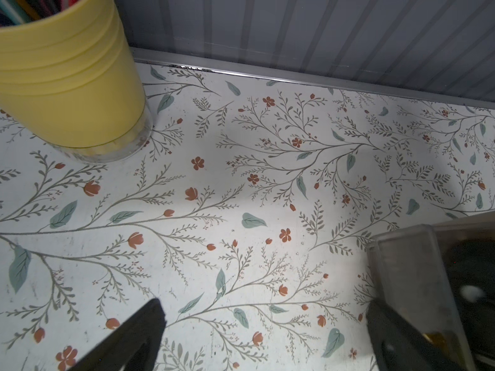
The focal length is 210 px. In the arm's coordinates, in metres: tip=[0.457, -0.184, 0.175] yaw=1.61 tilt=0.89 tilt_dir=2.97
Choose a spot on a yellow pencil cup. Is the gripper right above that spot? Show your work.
Yellow pencil cup: pixel (54, 68)
Spot straight below the gripper: (229, 293)
Gap right in the image ≈ -0.130 m
Gap up in the image ≈ 0.125 m
Image right, in the arm's axes = (cos(yaw), sin(yaw)) = (cos(1.61), sin(1.61)) = (-0.039, 0.999)
Image up, in the arm's axes = (-sin(yaw), cos(yaw)) = (-0.999, -0.039)
Move = gap right × image right + gap up × image up = -0.130 × (-0.039, 0.999) + 0.125 × (-0.999, -0.039) = (-0.120, -0.135) m
Target = tip + move = (0.457, -0.184) + (-0.120, -0.135) = (0.337, -0.319) m
Length of the move = √((-0.120)² + (-0.135)²) = 0.181 m
Lined up (within 0.02 m)? 0.181 ≥ 0.02, so no
